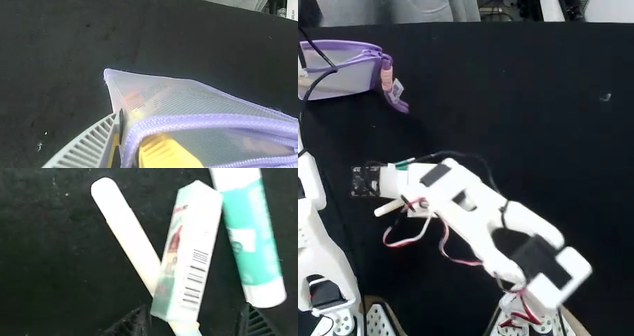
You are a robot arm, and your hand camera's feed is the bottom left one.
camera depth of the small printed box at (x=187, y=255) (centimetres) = 10
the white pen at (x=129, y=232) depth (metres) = 0.11
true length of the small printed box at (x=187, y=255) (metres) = 0.06
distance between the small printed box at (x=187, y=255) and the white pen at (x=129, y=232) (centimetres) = 3
